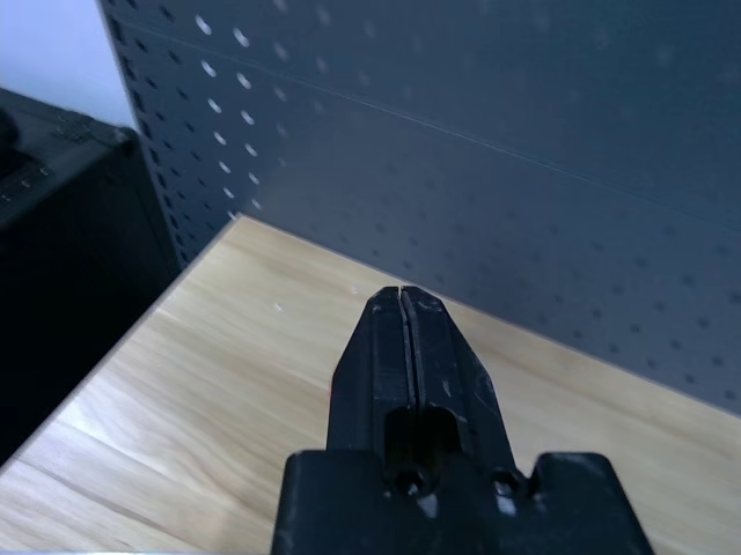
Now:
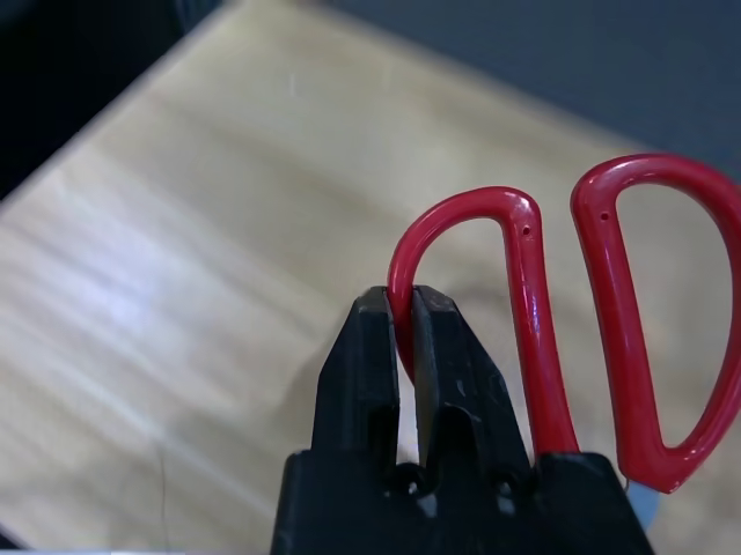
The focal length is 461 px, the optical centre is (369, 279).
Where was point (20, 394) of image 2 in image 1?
out of view
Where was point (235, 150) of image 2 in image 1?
[251, 359]
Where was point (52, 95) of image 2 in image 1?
[47, 270]
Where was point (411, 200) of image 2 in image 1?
hidden
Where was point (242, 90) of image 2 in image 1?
[253, 302]
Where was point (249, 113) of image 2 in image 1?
[260, 324]
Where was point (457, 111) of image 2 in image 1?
hidden
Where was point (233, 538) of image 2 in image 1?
out of view
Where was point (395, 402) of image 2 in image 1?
on the gripper
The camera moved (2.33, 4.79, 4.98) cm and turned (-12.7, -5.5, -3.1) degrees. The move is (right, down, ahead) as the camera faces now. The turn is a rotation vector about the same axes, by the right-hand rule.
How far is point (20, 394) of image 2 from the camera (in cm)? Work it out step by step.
In image 1: out of view, so can't triangulate
Depth by eye ~ 17.4 cm
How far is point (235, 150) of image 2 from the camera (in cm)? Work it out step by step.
In image 1: (251, 359)
Lens distortion: small
Corrected for the turn = (251, 359) rotated by (12.7, 5.5, 3.1) degrees = (297, 250)
Parallax in y = 250 - 150 = 100 px
Pixels from centre = 250 - 279 = -29 px
Depth = (focal length * move down - pixels from centre * move ahead) / parallax = (461 * 4.79 - (-29) * 4.98) / 100 = (2208.19 - (-144.42)) / 100 = 2352.61 / 100 = 23.5 cm
